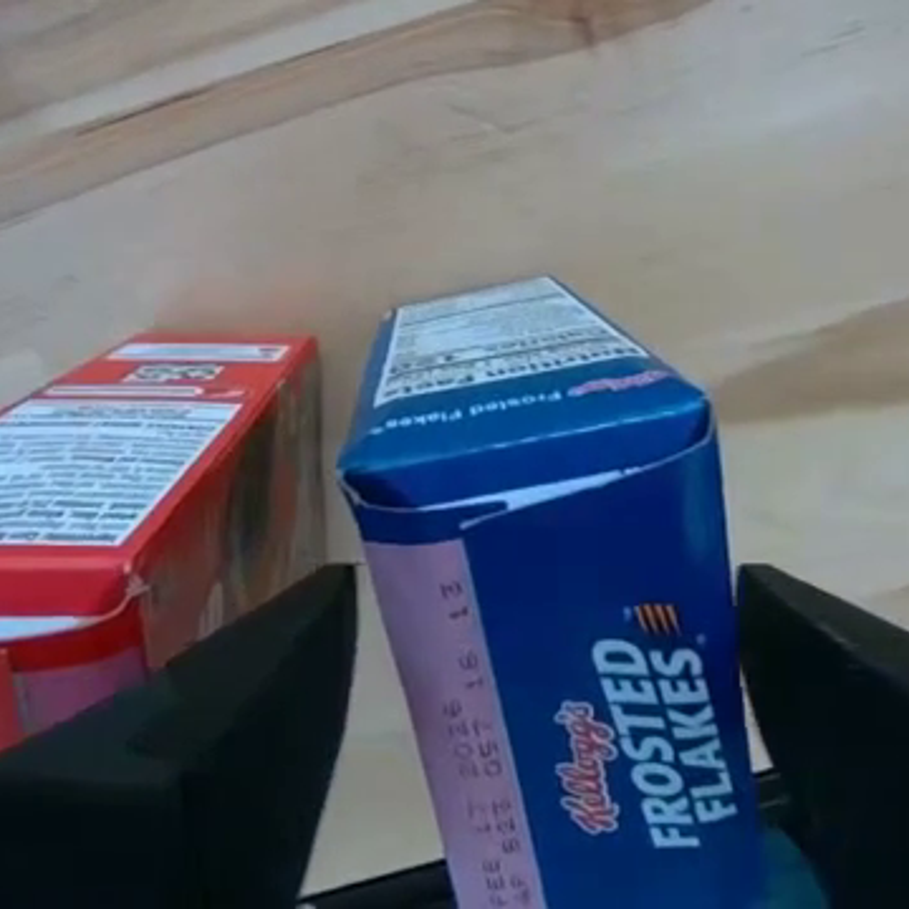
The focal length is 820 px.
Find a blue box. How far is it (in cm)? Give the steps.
Location: (551, 582)
Edges: (385, 622), (733, 583)
Apparent size = √((733 - 385)² + (622 - 583)²) = 350 px
Actual size ≈ 3.9 cm
Distance = focal length · actual size / apparent size = 820 · 3.9 / 350 = 9.1 cm
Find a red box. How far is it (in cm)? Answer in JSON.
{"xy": [49, 546], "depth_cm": 9.0}
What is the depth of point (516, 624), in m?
0.088
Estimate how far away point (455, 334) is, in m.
0.144
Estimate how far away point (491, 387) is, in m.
0.102
